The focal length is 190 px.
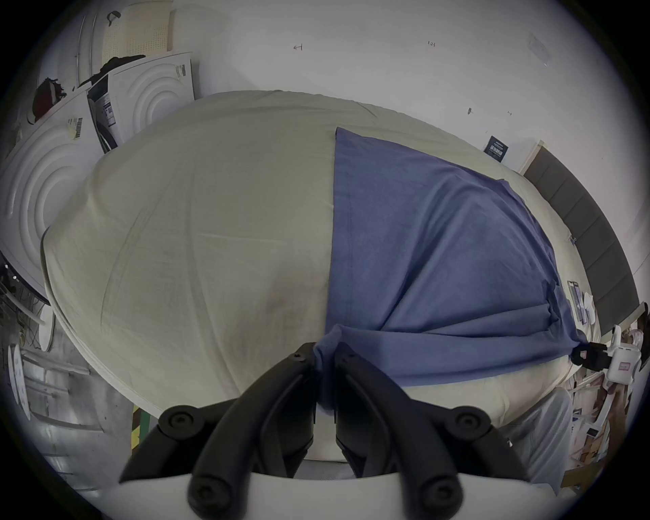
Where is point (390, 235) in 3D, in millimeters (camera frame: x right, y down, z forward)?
(76, -29, 214)

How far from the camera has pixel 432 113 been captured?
2.468 ft

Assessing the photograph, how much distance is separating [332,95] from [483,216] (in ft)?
3.255

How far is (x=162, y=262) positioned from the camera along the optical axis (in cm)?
15.7

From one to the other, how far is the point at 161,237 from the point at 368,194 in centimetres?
27.0

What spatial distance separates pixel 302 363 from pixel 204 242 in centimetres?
16.4

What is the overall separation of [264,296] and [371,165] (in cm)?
26.9

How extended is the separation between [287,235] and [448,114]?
120.6 centimetres

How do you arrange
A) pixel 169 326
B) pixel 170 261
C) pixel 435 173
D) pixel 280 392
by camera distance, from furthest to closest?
pixel 435 173, pixel 170 261, pixel 169 326, pixel 280 392

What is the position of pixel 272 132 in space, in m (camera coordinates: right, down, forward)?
(-0.110, -0.263, 0.330)

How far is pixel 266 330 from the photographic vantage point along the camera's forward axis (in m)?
0.143

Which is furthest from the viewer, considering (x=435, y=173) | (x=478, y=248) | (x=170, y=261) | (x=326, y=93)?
(x=326, y=93)

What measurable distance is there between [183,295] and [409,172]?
37.5 centimetres

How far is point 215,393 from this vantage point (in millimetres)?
109

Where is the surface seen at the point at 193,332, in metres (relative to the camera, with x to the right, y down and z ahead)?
(-0.111, 0.060, 0.130)

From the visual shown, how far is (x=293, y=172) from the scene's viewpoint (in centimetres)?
25.6

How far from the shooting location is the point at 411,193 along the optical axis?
268 mm

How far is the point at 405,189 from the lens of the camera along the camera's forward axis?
0.889ft

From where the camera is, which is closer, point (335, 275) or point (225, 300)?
point (225, 300)

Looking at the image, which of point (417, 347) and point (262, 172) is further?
point (262, 172)

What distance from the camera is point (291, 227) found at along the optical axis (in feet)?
0.659

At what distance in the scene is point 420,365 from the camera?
0.434 ft

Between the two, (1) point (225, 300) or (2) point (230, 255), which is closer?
(1) point (225, 300)
